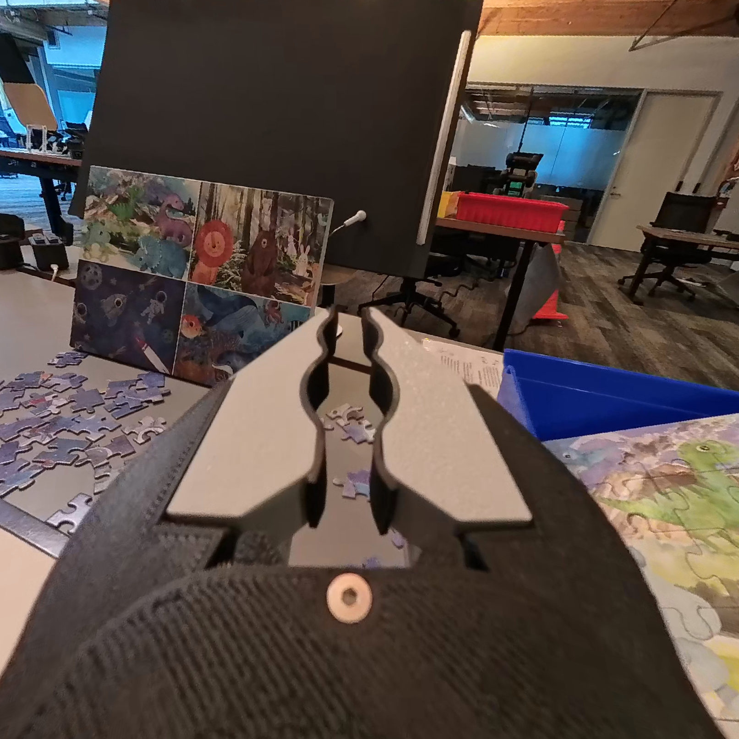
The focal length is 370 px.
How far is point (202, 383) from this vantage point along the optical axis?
16.13 inches

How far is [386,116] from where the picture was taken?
1.203ft

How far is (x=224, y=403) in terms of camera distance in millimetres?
87

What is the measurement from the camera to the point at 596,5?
4440 millimetres

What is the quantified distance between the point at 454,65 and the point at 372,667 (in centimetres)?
46.7

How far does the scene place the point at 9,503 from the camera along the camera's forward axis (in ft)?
0.85

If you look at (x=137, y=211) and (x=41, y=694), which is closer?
(x=41, y=694)

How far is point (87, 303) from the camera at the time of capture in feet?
1.39

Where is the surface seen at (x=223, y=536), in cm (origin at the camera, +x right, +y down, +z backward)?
(-2.5, 2.7, -6.2)

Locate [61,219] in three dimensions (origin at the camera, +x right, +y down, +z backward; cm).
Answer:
(-238.0, -116.7, -263.9)

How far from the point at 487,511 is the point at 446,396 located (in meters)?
0.03

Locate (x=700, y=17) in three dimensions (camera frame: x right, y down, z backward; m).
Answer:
(4.024, -4.331, -4.391)

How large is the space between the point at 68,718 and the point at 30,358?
0.52m

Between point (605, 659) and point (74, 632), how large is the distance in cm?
6.8

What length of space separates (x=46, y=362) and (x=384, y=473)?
505mm

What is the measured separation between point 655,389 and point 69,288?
32.30 inches

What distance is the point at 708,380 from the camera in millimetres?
2305

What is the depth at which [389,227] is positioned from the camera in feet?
1.25

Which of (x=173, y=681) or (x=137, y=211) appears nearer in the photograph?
(x=173, y=681)

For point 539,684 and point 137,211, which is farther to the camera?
point 137,211

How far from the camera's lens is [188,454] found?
74 mm
